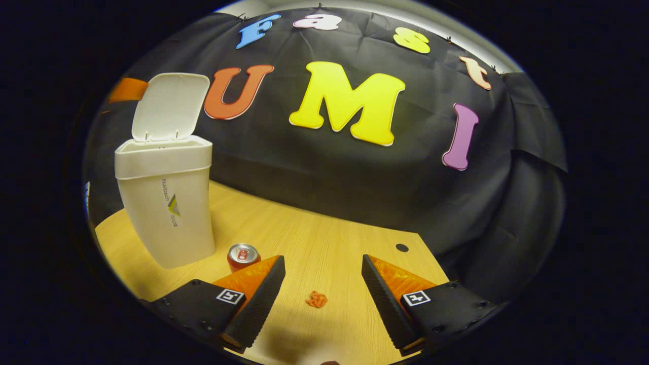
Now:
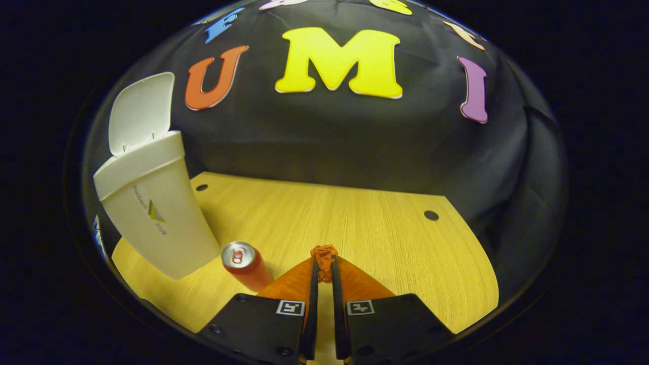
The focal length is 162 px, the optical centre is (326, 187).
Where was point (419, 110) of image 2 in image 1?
[405, 157]
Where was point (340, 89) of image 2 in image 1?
[342, 131]
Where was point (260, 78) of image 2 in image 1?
[278, 104]
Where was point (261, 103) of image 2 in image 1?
[273, 129]
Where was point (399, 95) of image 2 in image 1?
[390, 143]
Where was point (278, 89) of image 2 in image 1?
[291, 120]
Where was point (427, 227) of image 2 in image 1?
[397, 257]
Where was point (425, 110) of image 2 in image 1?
[410, 158]
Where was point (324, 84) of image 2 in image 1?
[330, 125]
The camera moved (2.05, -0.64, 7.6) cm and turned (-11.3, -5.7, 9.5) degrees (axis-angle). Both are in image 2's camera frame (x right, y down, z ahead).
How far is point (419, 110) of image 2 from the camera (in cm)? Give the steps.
Same point in image 1: (405, 157)
Lens distortion: too large to triangulate
Estimated depth ≈ 35.3 cm
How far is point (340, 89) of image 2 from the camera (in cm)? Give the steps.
Same point in image 1: (342, 131)
Lens distortion: too large to triangulate
Estimated depth ≈ 36.0 cm
